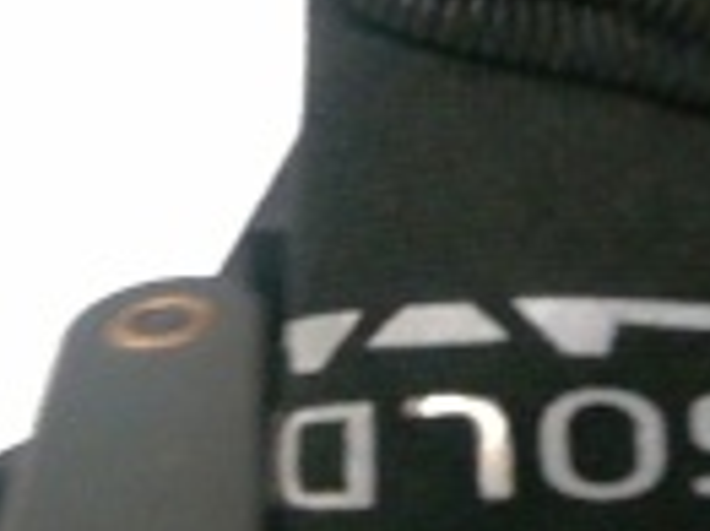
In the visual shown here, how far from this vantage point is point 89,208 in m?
0.118

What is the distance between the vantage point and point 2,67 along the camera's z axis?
0.397 feet

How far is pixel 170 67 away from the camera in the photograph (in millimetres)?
118

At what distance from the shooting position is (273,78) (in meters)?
0.116

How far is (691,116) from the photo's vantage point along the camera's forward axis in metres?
0.067
